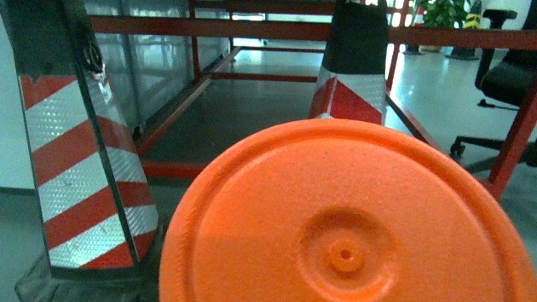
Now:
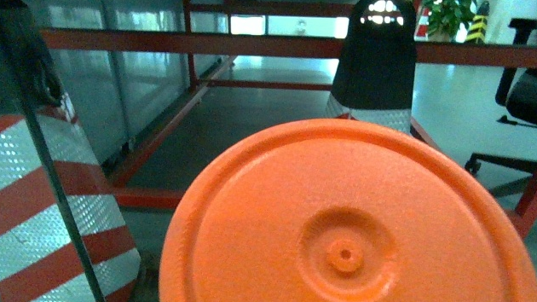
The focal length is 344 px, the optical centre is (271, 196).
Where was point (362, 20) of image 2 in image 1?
[346, 1]
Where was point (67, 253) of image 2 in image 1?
[105, 196]
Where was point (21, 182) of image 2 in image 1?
[71, 133]
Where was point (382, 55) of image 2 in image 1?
[360, 29]
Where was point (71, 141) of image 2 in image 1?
[108, 102]
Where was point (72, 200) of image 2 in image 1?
[110, 151]
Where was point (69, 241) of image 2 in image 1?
[106, 184]
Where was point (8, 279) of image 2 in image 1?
[54, 218]
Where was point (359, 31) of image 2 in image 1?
[344, 11]
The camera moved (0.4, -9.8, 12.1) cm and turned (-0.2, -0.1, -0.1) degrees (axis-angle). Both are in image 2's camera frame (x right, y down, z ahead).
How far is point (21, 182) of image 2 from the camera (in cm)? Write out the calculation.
In image 1: (71, 133)
Lens distortion: small
Corrected for the turn = (71, 133) rotated by (0.2, 0.1, 0.1) degrees = (72, 131)
Disparity in x = 72 − 21 = 51 px
Pixels from centre = 72 − 271 = -199 px
Depth = (focal length × move right − pixels from centre × move ahead) ÷ disparity = (344 × 0.4 − (-199) × 12.1) ÷ 51 = (137.6 − (-2407.9)) ÷ 51 = 2545.5 ÷ 51 = 49.9 cm
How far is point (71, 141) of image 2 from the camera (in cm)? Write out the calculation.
In image 1: (108, 102)
Lens distortion: small
Corrected for the turn = (108, 102) rotated by (0.2, 0.1, 0.1) degrees = (109, 101)
Disparity in y = 101 − 141 = -40 px
Pixels from centre = 101 − 196 = -95 px
Depth = (focal length × move down − pixels from centre × move ahead) ÷ disparity = (344 × (-9.8) − (-95) × 12.1) ÷ (-40) = (-3371.2 − (-1149.5)) ÷ (-40) = -2221.7 ÷ (-40) = 55.5 cm
